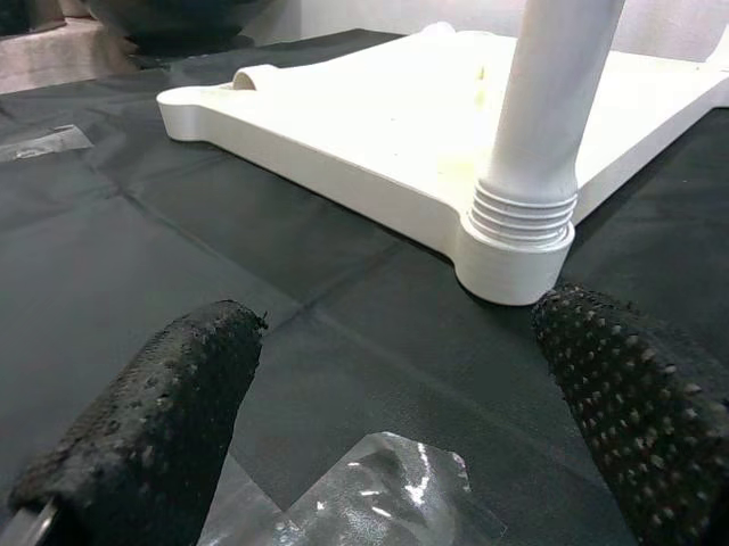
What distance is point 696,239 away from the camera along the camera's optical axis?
0.26 m

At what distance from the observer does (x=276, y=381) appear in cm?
17.6

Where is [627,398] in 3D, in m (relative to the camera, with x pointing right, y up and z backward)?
(0.039, -0.020, -0.070)

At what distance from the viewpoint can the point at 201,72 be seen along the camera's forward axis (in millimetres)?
592

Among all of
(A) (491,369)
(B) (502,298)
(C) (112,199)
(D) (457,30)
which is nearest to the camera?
(A) (491,369)

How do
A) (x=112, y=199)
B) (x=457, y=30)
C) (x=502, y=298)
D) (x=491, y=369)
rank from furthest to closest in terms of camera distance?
(x=457, y=30) → (x=112, y=199) → (x=502, y=298) → (x=491, y=369)

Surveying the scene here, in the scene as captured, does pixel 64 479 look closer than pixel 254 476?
Yes

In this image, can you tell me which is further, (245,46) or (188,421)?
(245,46)

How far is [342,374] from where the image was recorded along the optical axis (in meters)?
0.18

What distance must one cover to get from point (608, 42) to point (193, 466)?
0.19 meters

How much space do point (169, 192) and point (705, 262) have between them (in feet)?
1.05

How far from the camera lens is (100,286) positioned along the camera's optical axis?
22.4 centimetres

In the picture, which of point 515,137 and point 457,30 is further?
point 457,30

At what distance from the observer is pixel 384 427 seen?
0.16m

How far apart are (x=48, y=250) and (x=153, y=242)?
5.5 centimetres

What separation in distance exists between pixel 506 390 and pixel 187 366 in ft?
0.44

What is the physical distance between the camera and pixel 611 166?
277 millimetres

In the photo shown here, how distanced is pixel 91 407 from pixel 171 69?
0.65 metres

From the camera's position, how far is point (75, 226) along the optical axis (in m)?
0.27

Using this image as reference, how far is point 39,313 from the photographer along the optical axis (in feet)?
0.68

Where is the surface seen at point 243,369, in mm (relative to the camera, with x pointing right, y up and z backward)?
(-25, -20, -90)

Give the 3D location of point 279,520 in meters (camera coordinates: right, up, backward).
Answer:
(-0.027, -0.074, -0.132)

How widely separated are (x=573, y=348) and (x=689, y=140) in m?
0.42
